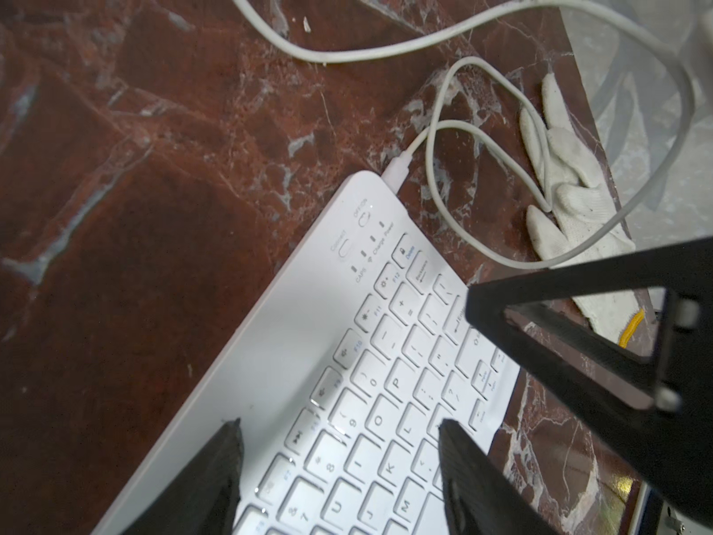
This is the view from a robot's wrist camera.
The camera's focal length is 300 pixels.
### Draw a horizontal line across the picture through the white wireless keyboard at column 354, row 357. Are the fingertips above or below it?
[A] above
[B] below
[B] below

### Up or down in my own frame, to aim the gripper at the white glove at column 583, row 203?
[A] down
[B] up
[B] up

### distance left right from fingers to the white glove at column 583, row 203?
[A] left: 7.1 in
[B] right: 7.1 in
[B] right: 7.1 in

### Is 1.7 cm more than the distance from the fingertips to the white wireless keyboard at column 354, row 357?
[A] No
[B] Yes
[A] No

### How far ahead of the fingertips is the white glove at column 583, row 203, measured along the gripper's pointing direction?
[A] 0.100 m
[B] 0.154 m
[B] 0.154 m

